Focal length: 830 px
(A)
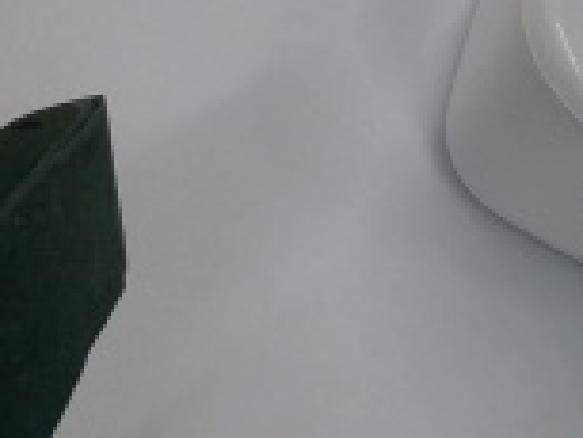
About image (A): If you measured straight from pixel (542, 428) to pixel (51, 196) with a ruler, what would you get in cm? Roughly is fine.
16
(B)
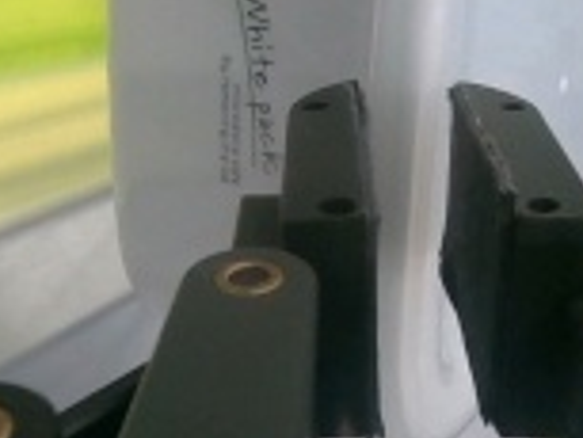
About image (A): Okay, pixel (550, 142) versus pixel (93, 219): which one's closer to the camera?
pixel (93, 219)
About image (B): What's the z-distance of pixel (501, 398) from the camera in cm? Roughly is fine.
9
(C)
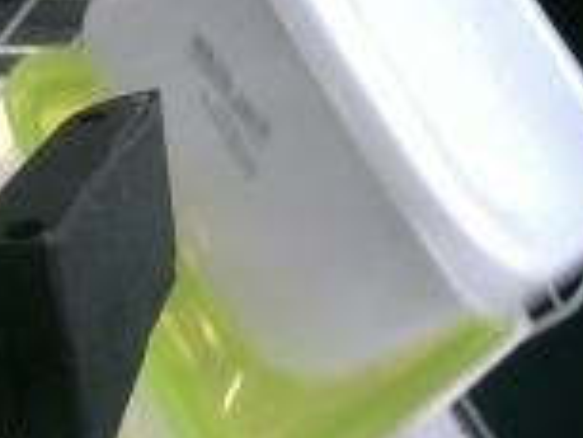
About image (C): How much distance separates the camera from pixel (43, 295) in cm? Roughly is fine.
8
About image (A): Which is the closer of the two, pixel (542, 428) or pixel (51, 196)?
pixel (51, 196)
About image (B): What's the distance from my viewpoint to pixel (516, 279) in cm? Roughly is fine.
8
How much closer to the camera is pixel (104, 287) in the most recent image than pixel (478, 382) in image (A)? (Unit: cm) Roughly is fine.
12
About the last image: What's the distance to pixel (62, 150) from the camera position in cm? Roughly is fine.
10
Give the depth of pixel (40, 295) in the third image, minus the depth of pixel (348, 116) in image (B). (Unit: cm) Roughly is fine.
-2
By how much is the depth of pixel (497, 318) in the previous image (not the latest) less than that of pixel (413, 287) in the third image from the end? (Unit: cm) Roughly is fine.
13
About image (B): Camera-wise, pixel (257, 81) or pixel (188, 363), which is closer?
pixel (188, 363)
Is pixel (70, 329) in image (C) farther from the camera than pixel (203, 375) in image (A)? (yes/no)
No
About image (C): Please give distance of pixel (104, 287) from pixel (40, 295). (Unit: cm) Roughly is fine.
1
